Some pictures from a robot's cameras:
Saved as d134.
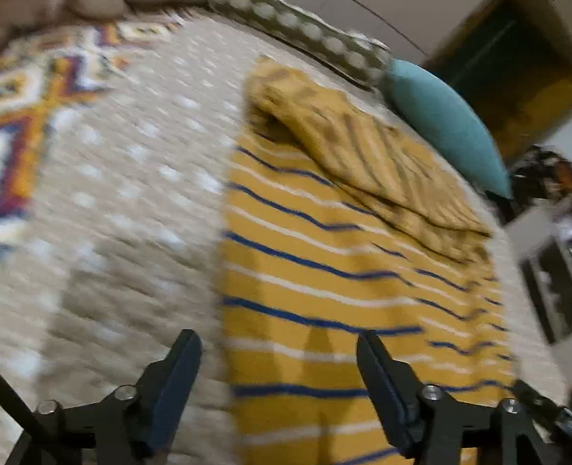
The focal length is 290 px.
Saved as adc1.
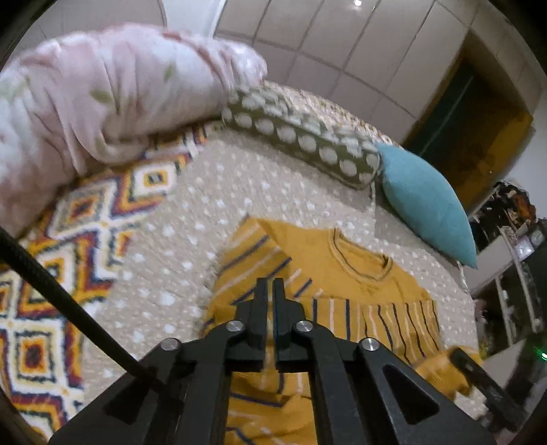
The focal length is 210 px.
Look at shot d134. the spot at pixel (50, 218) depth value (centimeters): 11.2
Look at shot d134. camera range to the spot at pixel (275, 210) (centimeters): 19.6
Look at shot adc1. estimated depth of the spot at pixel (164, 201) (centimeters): 29.3
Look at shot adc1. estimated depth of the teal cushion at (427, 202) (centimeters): 40.7
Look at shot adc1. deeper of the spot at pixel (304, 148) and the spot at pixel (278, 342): spot at pixel (304, 148)
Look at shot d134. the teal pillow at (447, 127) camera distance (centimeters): 55.2
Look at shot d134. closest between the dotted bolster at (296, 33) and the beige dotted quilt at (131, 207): beige dotted quilt
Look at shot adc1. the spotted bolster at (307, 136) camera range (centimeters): 43.5
